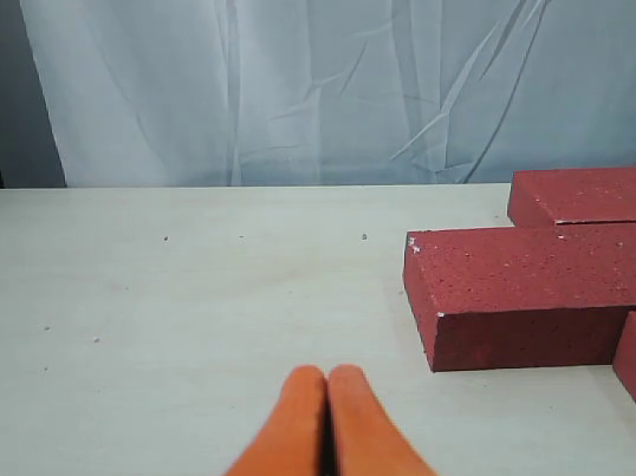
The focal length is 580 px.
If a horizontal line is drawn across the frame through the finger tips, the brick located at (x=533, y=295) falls above it.
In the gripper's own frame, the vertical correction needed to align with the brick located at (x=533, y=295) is 92 millimeters down.
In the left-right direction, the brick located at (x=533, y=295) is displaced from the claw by 144 millimeters right.
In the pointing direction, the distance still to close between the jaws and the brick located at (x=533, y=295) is 262 millimeters.
